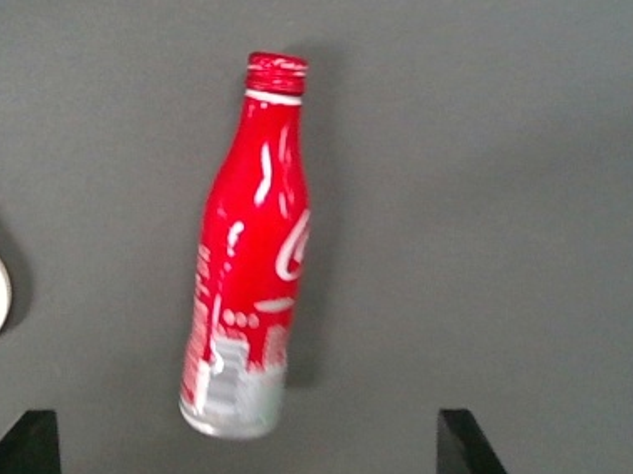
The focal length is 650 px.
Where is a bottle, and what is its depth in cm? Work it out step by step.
Position in the image: (249, 252)
Edge pixels: (221, 437), (283, 55)
Size in pixels = √((283 - 221)² + (437 - 55)²) = 387 px
Physical size ≈ 18.6 cm
Distance = focal length × physical size / size in pixels = 650 × 18.6 / 387 = 31.2 cm
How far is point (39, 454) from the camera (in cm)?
13.0
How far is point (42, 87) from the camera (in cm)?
33.0
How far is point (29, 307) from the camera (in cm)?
35.3
